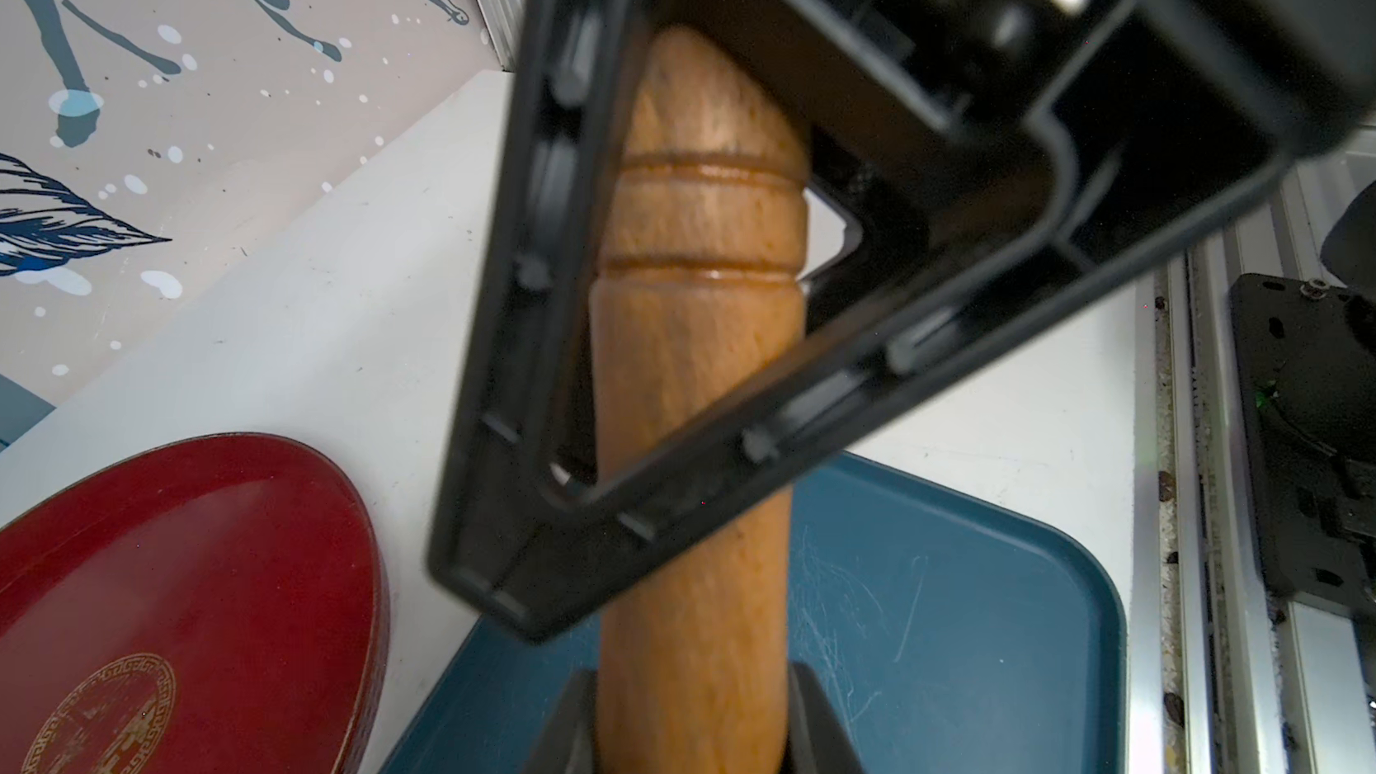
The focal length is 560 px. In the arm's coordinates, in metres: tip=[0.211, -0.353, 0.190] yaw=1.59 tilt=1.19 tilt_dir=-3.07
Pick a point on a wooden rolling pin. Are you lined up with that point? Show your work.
Wooden rolling pin: pixel (696, 368)
Going straight down, the gripper lands at: (702, 686)
Offset right in the picture ≈ 0.007 m
Offset up in the picture ≈ 0.016 m
Picture right, in the arm's axes = (cos(yaw), sin(yaw)) = (cos(1.59), sin(1.59)) = (-0.019, 1.000)
Picture up, in the arm's axes = (-sin(yaw), cos(yaw)) = (-1.000, -0.019)
Move = offset right × picture right + offset up × picture up = 0.007 × (-0.019, 1.000) + 0.016 × (-1.000, -0.019) = (-0.016, 0.007) m
New position = tip + move = (0.211, -0.353) + (-0.016, 0.007) = (0.195, -0.346) m
Length of the move = √((-0.016)² + 0.007²) = 0.017 m
Lined up (within 0.02 m)? 0.017 < 0.02, so yes
